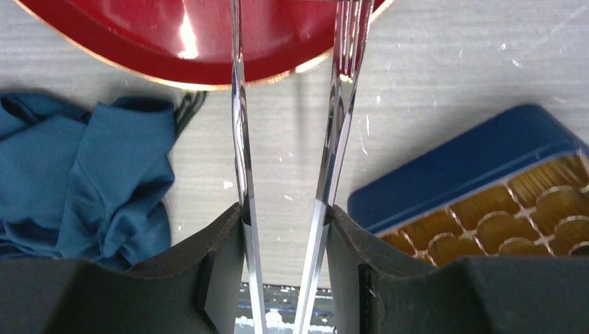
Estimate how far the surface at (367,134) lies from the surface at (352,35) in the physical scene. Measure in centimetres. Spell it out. fifteen centimetres
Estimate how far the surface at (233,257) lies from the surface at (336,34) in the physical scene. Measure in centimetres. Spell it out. ten centimetres
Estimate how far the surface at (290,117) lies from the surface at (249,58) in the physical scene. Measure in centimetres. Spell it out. six centimetres
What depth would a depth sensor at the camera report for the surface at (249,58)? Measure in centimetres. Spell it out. twenty-two centimetres
